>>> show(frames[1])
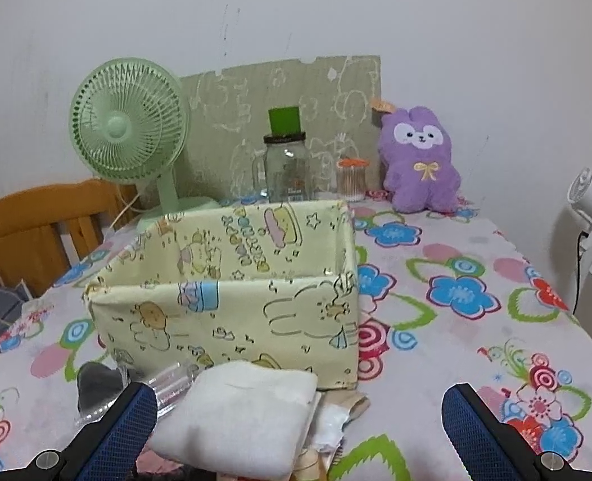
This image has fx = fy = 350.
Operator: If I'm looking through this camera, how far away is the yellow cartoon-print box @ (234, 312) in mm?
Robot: That's 210 millimetres.
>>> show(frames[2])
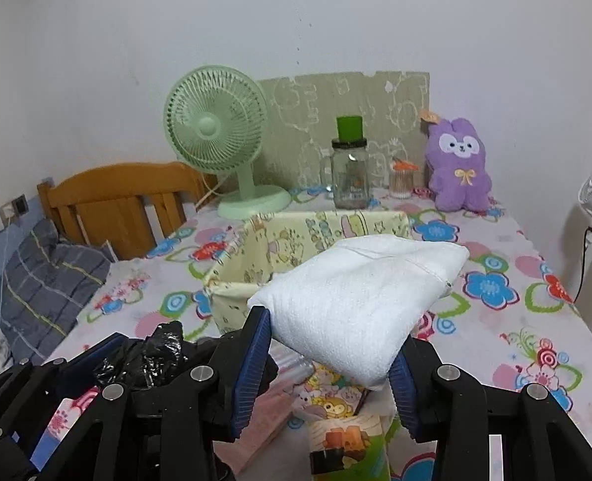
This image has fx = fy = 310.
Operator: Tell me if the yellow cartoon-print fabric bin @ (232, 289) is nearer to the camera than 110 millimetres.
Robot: No.
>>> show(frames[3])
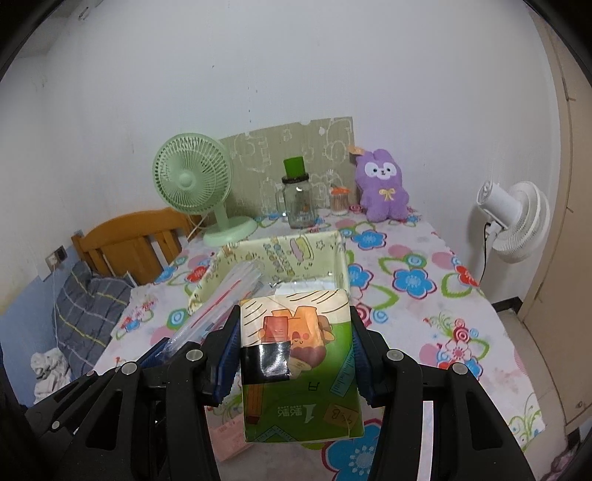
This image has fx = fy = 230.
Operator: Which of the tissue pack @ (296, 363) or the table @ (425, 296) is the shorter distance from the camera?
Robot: The nearer one is the tissue pack.
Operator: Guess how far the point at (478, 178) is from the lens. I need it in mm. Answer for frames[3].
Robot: The point at (478, 178) sits about 587 millimetres away.
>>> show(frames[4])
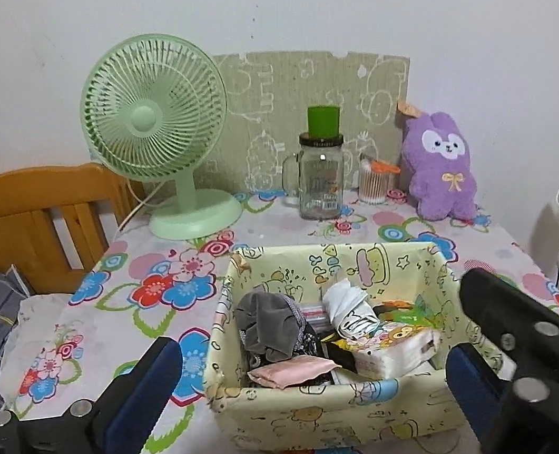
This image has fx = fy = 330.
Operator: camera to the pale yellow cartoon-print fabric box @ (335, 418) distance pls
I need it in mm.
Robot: Somewhere near 174 millimetres.
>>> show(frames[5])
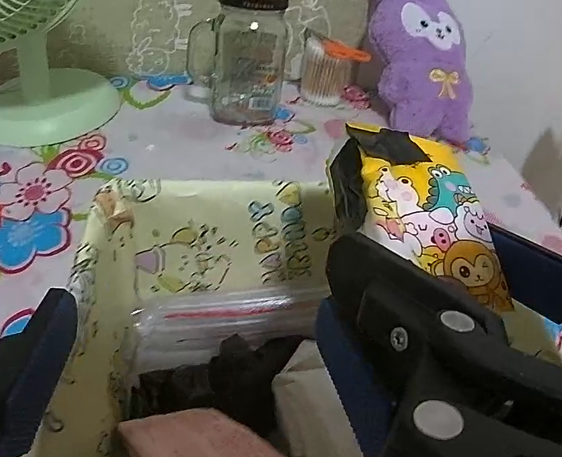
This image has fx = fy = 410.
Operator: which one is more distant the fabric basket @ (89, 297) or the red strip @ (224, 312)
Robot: The red strip is farther.
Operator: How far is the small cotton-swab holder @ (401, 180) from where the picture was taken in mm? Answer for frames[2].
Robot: Estimated at 618 millimetres.
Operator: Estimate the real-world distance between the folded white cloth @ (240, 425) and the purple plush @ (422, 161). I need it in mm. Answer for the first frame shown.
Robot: Estimated: 514 millimetres.
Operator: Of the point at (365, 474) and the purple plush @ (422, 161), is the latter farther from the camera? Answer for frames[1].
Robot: Yes.
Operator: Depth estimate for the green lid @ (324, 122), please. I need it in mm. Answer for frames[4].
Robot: It's about 477 millimetres away.
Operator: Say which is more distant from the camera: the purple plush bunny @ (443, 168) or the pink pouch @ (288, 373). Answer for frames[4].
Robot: I'd go with the purple plush bunny.
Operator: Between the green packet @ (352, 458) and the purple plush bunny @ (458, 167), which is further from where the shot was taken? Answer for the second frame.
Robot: The purple plush bunny sits farther back.
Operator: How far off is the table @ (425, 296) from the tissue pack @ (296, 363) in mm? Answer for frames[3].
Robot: Just about 312 millimetres.
